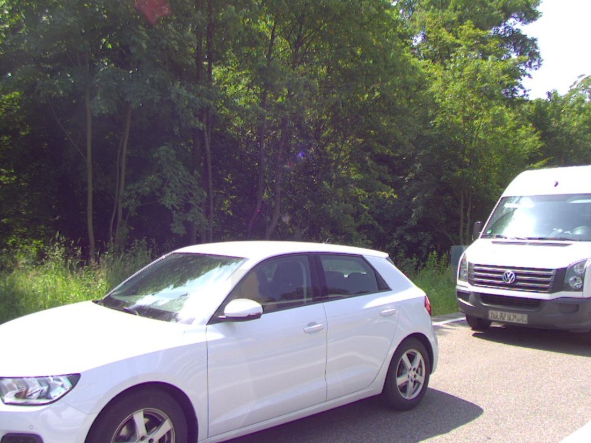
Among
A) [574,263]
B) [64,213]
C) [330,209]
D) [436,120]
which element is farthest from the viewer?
[436,120]

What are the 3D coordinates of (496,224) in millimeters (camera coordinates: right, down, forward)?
(3231, 59, 9047)

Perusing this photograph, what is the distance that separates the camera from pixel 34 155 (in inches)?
633

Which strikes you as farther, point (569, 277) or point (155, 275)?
point (569, 277)

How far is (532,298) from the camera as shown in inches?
297

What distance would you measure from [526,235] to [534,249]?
43cm

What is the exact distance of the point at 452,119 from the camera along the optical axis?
32.5 m

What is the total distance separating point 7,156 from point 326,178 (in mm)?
10351

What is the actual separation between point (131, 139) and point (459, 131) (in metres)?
23.3

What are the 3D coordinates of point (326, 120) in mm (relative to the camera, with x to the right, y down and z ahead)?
(1045, -3451, 19206)

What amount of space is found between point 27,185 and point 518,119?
108 feet

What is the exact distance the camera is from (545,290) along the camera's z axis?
7363 mm

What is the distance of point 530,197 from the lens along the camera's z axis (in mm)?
9094

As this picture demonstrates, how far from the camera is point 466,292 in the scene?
324 inches

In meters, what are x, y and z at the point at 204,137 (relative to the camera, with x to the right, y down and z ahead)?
(-2.77, -2.44, 15.96)

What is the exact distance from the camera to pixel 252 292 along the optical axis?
4.17 metres

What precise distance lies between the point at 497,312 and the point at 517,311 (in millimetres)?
263

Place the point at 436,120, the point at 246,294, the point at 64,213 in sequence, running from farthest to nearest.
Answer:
the point at 436,120
the point at 64,213
the point at 246,294

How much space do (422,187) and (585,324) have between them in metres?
27.0

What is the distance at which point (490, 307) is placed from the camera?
25.7 feet

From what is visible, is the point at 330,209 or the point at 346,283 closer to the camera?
the point at 346,283

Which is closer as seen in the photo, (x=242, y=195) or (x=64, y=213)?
(x=242, y=195)

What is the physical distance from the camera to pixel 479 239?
8.73 m
